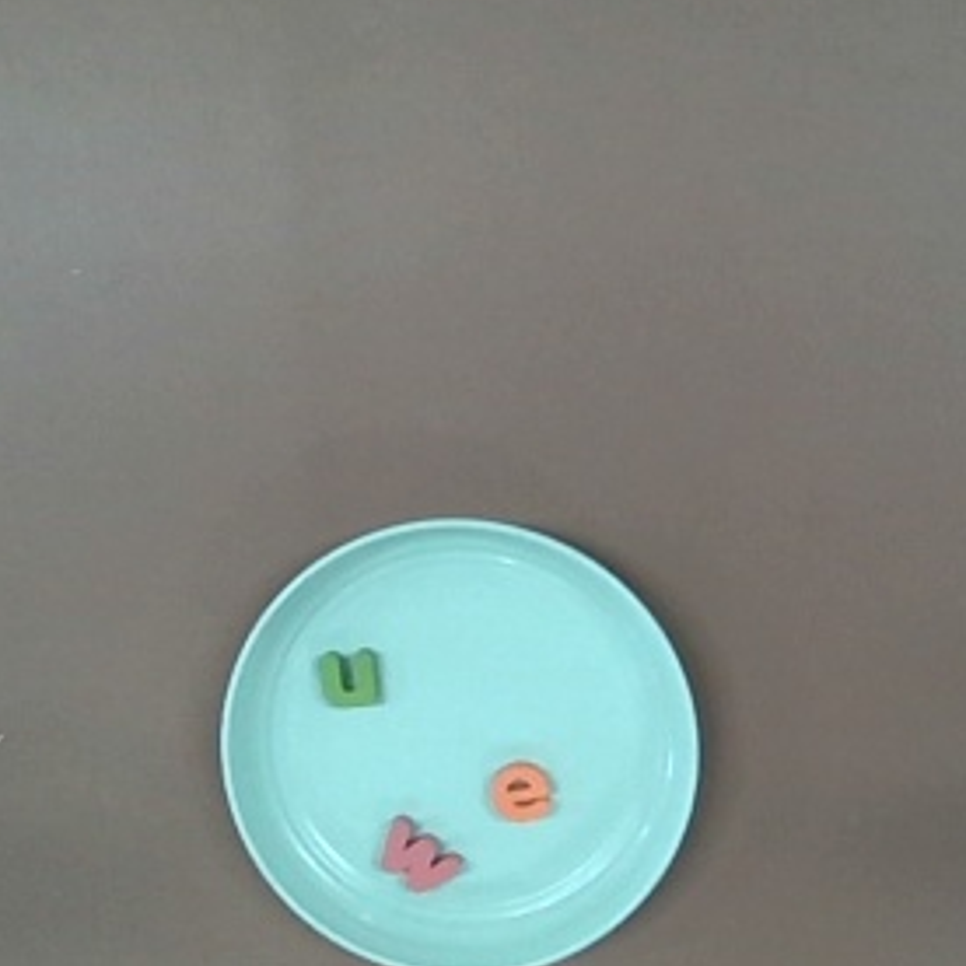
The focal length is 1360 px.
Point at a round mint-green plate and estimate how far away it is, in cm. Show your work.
Location: (519, 656)
Edge pixels: (222, 750), (698, 750)
Size in the image = 698 - 222 = 476 px
Actual size: about 19.9 cm
Distance = focal length * actual size / size in the image = 1360 * 19.9 / 476 = 56.9 cm
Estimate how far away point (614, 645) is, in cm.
56.6
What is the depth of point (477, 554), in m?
0.563
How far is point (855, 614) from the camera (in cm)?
56.6
